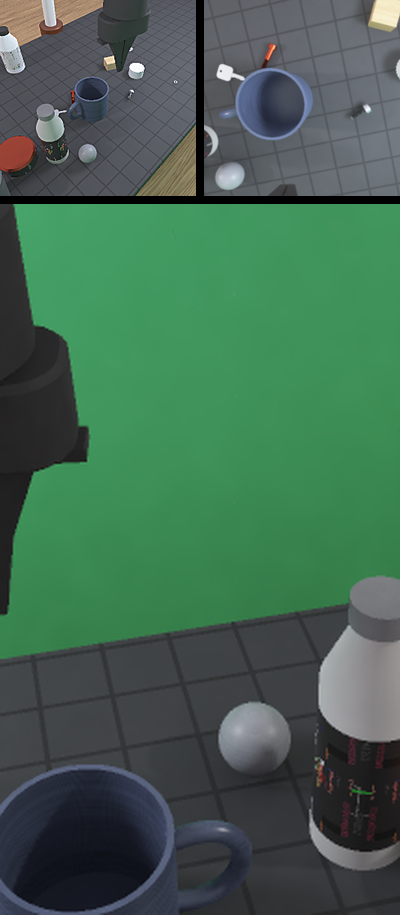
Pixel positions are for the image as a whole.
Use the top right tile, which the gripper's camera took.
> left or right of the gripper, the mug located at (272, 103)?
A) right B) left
B) left
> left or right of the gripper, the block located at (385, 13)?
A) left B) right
B) right
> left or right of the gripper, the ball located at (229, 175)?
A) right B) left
B) left
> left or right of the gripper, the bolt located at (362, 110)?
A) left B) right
B) right
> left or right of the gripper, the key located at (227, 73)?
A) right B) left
B) left
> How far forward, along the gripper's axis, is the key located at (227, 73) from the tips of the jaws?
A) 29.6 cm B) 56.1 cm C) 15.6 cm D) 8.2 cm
C) 15.6 cm
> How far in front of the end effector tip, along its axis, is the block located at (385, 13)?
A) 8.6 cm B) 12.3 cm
B) 12.3 cm
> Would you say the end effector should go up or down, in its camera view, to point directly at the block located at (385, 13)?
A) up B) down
A) up
